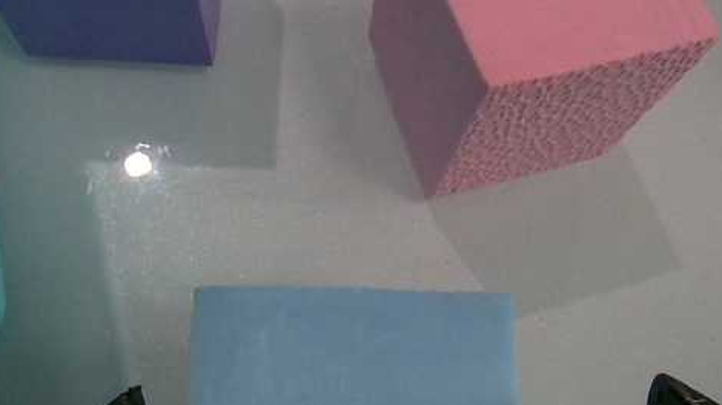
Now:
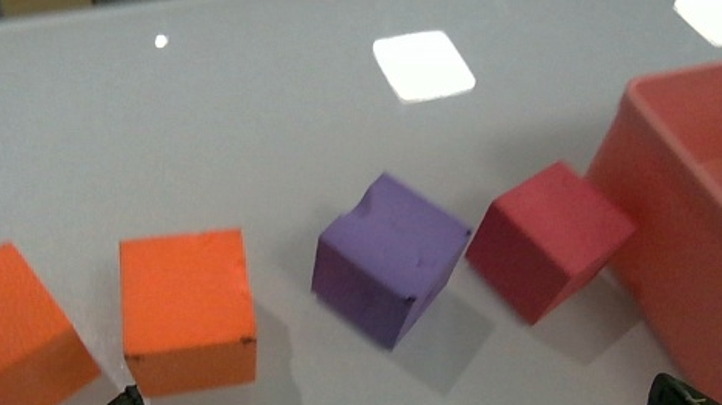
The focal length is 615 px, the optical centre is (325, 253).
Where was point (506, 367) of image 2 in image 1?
out of view
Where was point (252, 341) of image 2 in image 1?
out of view
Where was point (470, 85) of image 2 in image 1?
out of view
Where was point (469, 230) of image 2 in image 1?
out of view
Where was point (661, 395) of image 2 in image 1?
on the gripper
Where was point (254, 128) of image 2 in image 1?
out of view
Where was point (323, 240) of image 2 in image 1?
out of view
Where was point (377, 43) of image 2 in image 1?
out of view
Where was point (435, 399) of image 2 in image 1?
out of view
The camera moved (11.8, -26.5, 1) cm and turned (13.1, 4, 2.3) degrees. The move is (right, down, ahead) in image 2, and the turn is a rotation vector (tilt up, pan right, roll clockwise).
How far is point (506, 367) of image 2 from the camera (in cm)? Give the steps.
Same point in image 1: out of view, so can't triangulate
Estimated depth ≈ 35.2 cm
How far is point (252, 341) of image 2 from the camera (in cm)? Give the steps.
Same point in image 1: out of view, so can't triangulate
Estimated depth ≈ 27.9 cm
